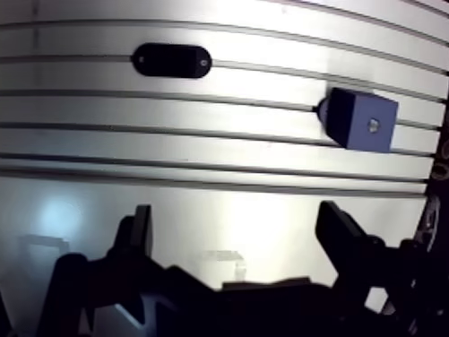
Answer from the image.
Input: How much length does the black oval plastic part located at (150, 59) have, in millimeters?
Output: 106
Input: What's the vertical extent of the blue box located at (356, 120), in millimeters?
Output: 69
